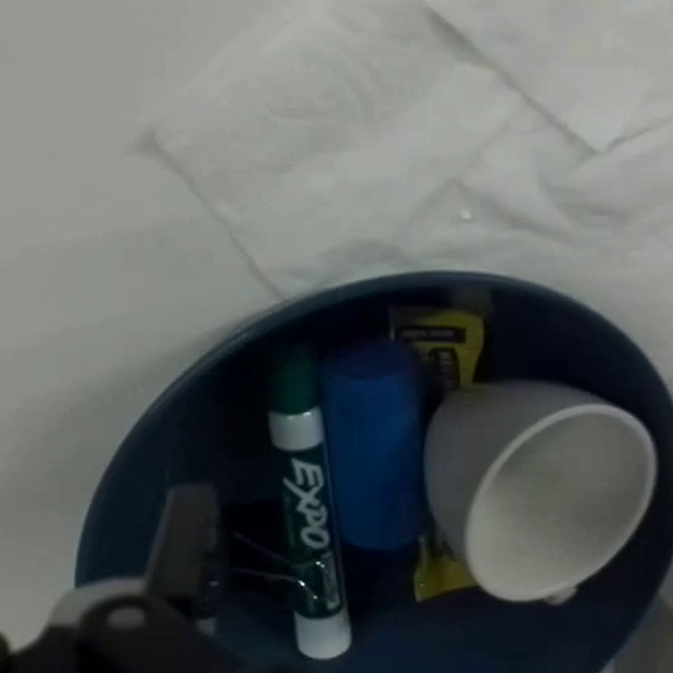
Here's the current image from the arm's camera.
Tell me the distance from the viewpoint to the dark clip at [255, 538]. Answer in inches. The depth is 12.8in.
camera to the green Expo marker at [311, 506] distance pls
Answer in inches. Looks like 12.0in.
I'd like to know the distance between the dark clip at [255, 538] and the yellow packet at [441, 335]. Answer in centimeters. About 9.3cm.
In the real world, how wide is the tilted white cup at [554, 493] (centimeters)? 6.6cm
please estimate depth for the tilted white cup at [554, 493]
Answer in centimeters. It's about 28.8cm away.
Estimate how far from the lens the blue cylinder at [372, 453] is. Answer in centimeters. Approximately 30.0cm.
